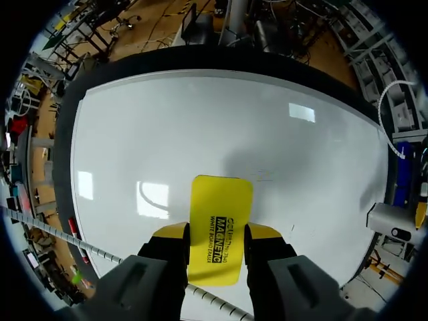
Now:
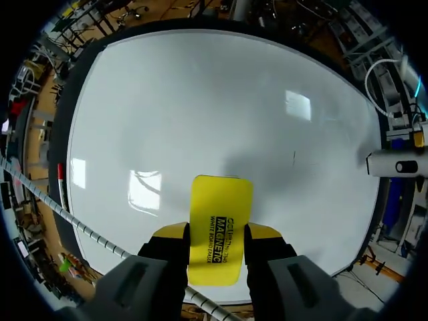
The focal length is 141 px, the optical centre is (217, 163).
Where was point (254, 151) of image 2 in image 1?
hidden
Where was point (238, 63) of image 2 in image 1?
[237, 130]
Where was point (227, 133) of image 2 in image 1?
hidden
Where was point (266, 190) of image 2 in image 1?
hidden
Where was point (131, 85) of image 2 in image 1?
[119, 161]
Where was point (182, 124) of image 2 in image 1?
[181, 213]
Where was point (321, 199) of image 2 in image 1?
[315, 253]
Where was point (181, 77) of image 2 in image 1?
[171, 156]
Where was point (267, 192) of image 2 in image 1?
hidden
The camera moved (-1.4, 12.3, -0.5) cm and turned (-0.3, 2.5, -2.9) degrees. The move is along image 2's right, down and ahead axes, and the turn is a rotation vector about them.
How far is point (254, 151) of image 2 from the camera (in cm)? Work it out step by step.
Match in image 1: hidden, so can't triangulate
Depth ≈ 19.5 cm
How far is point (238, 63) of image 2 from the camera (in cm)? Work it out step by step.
Match in image 1: (237, 130)
Lens distortion: too large to triangulate
Depth ≈ 19.2 cm
